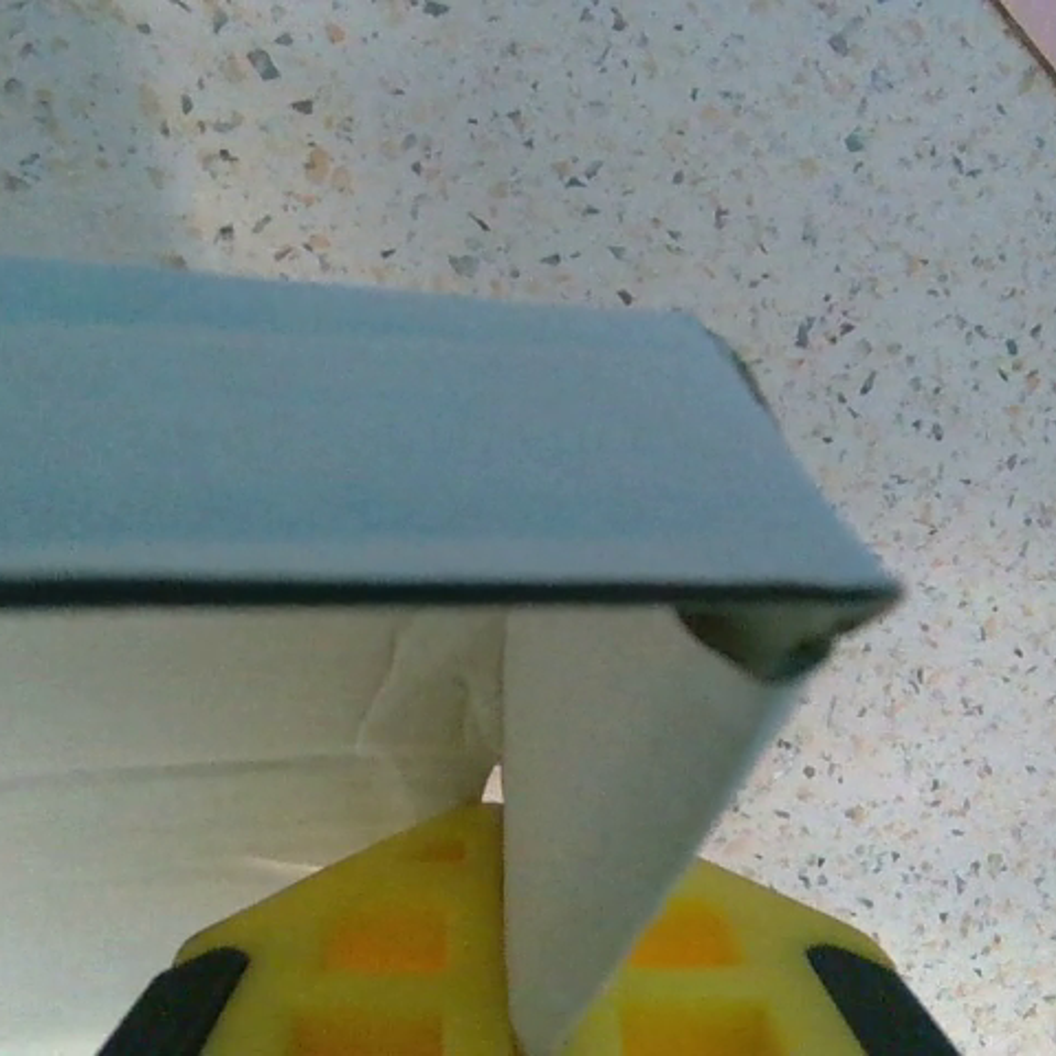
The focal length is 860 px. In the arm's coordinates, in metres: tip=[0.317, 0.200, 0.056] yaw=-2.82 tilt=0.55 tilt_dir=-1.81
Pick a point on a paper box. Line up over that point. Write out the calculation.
Paper box: at (203, 577)
Where the gripper would land: (459, 783)
Error right in the picture ≈ -0.030 m
Error up in the picture ≈ 0.033 m
Picture right, in the arm's axes = (cos(yaw), sin(yaw)) = (cos(-2.82), sin(-2.82)) = (-0.949, -0.316)
Picture up, in the arm's axes = (-sin(yaw), cos(yaw)) = (0.316, -0.949)
Move = error right × picture right + error up × picture up = -0.030 × (-0.949, -0.316) + 0.033 × (0.316, -0.949) = (0.039, -0.022) m
Goal = tip + move = (0.317, 0.200) + (0.039, -0.022) = (0.356, 0.178) m
Distance to move = √(0.039² + (-0.022)²) = 0.045 m
Lined up before the move (within 0.02 m)? 0.045 ≥ 0.02, so no
